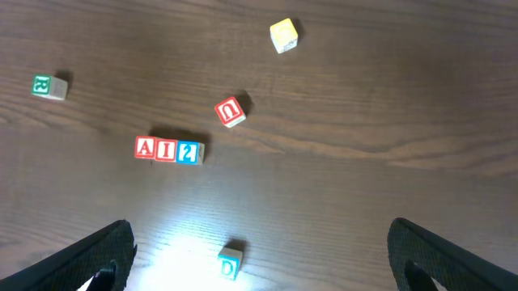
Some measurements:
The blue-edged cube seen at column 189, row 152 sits 35 centimeters from the camera.
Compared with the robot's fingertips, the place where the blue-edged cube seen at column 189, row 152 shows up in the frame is higher.
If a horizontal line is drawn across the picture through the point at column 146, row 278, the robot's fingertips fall above it.
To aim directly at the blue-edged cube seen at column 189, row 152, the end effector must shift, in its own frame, down.
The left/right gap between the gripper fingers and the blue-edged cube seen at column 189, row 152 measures 9 centimeters to the left.
